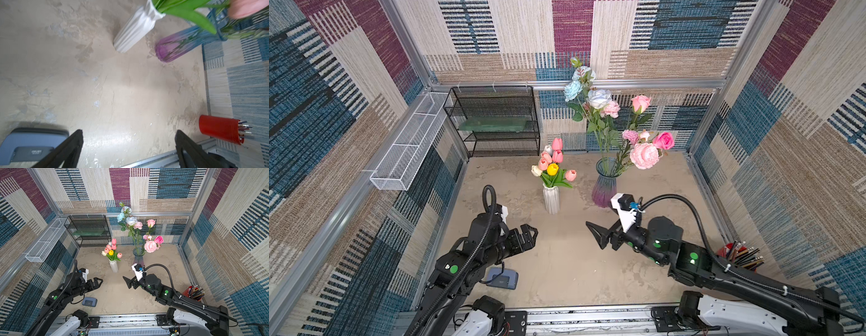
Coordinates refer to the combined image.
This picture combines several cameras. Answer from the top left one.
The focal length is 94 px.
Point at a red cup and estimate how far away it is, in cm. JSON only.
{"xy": [218, 129], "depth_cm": 48.4}
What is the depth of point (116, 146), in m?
0.29
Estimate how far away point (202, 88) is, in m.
0.64
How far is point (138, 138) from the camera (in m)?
0.34
